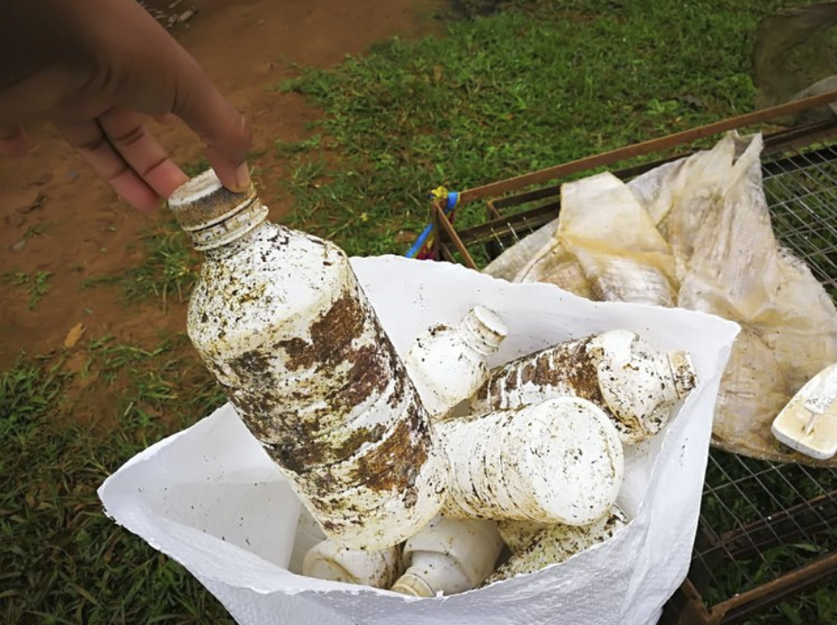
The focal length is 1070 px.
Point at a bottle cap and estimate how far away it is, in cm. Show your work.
Pixel: (215, 210)
Edge pixels: (168, 202), (263, 219)
Apparent size = √((263 - 168)² + (219 - 202)²) = 97 px
True size ≈ 4.2 cm
Distance = focal length · true size / apparent size = 1070 · 4.2 / 97 = 46.3 cm
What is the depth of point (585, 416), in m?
0.546
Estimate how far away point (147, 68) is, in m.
0.421
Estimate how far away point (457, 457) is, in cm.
60.9
